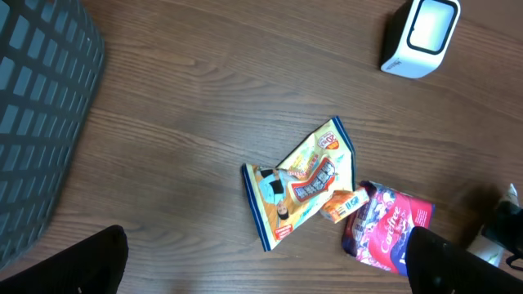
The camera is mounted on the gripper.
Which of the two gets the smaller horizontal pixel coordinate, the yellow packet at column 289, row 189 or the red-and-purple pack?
The yellow packet
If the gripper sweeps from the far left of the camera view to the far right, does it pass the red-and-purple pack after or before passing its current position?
After
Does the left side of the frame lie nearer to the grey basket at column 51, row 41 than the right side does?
Yes
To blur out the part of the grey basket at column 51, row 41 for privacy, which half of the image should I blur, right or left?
Left
